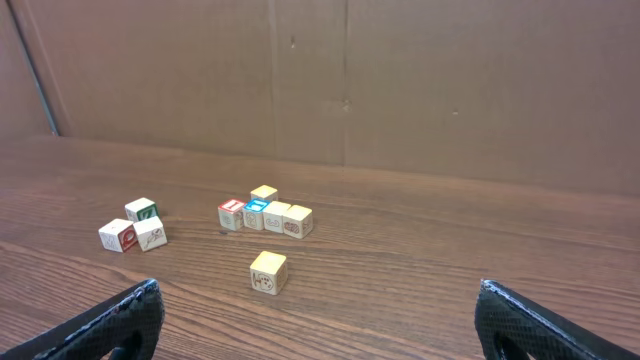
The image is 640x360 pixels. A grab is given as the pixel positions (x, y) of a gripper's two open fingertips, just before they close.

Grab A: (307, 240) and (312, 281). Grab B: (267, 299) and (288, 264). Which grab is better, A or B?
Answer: B

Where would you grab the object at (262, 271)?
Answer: [[241, 270], [300, 288]]

